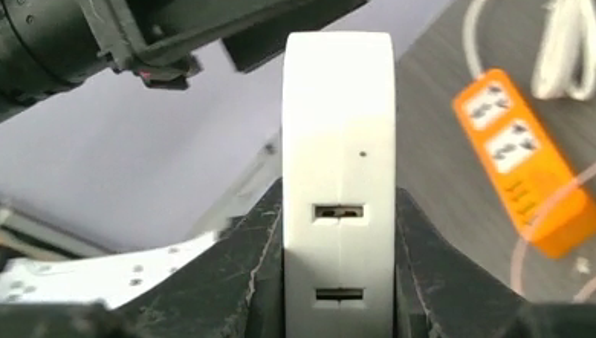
<question>Q: distance between the spot at x=63, y=117 and the spot at x=115, y=136 (centimeters)?</question>
<answer>~5.6 centimeters.</answer>
<question>is the camera less than 38 centimeters away from the spot at x=437, y=91</question>
<answer>No.</answer>
<question>Let me check the distance from the spot at x=437, y=91 to the spot at x=430, y=325. I need it in centimeters.</question>
<answer>~54.9 centimeters.</answer>
<question>How far from the camera would you say the spot at x=430, y=325 is (centimeters)?</question>
<answer>~7.4 centimeters.</answer>
